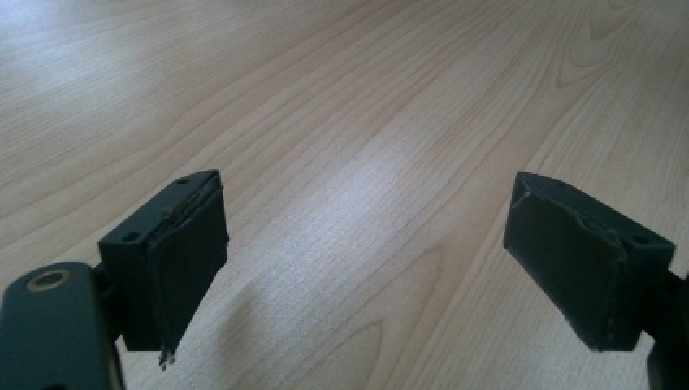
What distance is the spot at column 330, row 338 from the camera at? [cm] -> 11.8
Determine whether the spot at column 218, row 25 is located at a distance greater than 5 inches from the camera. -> yes
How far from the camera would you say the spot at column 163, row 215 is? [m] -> 0.073
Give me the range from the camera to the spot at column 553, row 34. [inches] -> 9.4
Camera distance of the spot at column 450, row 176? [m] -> 0.162
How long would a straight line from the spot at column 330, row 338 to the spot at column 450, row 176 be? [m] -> 0.089
